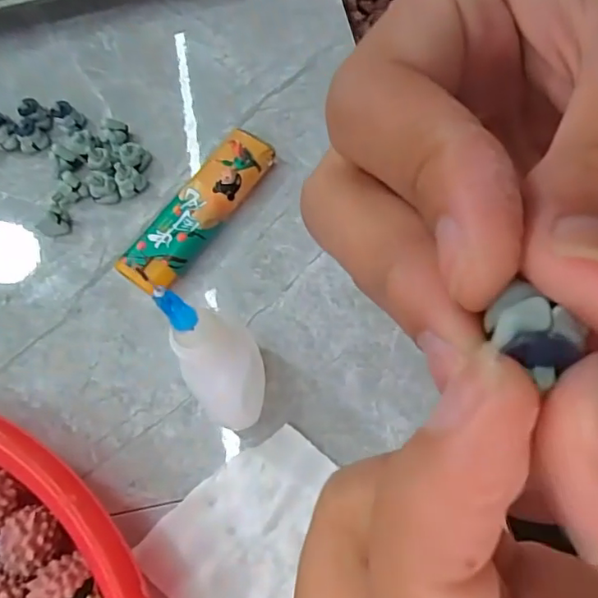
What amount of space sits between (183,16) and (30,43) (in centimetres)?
7.7

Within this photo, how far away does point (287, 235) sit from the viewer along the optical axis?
21.9 cm

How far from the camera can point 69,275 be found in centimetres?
22.1

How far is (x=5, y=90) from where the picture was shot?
25.8cm

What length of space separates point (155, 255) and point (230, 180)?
43 mm

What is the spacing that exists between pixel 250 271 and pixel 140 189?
63 millimetres

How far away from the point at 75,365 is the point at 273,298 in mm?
79

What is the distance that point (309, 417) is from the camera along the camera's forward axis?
189mm

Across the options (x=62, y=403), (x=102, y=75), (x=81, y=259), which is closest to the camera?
(x=62, y=403)

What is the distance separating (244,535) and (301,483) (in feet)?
0.080

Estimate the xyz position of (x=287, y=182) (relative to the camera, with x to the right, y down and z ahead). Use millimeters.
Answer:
(-5, -49, 227)

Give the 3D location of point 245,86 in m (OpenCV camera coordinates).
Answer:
(-0.025, -0.097, 0.248)

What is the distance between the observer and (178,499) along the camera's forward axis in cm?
18.5

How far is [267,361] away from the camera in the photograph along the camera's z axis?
200 millimetres

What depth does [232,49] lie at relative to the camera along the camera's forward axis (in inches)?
10.18

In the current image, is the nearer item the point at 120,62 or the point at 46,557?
the point at 46,557

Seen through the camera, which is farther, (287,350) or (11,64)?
(11,64)

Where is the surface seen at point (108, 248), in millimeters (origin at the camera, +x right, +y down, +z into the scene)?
(-79, -21, 223)

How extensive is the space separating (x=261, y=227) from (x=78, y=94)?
117 mm

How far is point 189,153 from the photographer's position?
9.38 inches

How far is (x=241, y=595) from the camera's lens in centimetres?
16.9

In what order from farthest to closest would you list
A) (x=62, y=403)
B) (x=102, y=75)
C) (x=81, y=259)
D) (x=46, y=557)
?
(x=102, y=75)
(x=81, y=259)
(x=62, y=403)
(x=46, y=557)
